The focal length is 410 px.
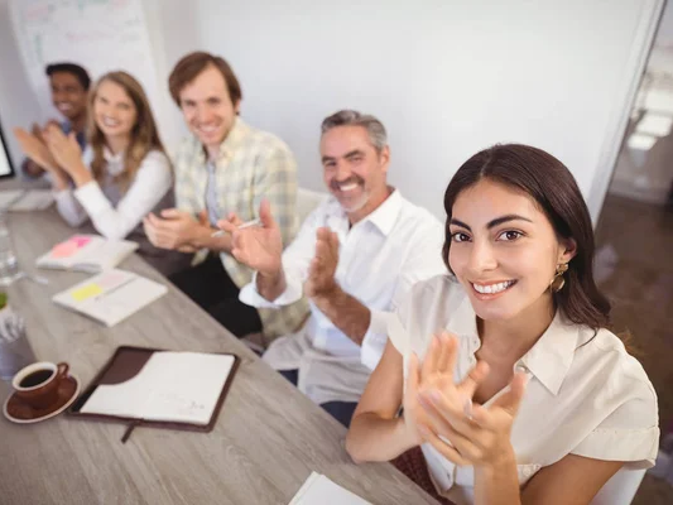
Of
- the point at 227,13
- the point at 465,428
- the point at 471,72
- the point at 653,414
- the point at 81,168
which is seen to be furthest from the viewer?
the point at 227,13

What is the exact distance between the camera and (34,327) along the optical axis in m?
1.17

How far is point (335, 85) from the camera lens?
6.19 feet

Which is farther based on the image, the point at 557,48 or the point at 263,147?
the point at 263,147

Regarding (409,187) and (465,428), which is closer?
(465,428)

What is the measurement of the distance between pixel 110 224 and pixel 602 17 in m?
1.89

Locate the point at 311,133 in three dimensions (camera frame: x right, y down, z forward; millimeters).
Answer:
(-130, -615, 2103)

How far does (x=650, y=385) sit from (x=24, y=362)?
4.36 feet

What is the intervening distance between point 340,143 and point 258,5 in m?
1.29

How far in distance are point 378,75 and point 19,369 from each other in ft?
5.17

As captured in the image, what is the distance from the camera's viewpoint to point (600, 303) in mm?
730

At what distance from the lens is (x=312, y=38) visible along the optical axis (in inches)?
74.4

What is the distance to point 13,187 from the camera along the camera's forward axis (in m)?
2.44

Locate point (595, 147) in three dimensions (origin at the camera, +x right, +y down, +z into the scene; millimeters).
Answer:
(823, -335, 1298)

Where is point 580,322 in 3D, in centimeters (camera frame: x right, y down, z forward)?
(43, 12, 72)

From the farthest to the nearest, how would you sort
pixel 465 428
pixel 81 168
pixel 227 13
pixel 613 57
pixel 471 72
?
pixel 227 13 > pixel 81 168 > pixel 471 72 > pixel 613 57 > pixel 465 428

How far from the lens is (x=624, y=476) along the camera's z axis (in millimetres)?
694

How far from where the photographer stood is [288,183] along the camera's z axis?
1.66 meters

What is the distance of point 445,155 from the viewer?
1625mm

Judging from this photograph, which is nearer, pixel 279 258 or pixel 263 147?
pixel 279 258

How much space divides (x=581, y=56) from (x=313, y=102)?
1164mm

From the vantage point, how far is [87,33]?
255 cm

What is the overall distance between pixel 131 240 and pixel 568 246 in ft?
6.09
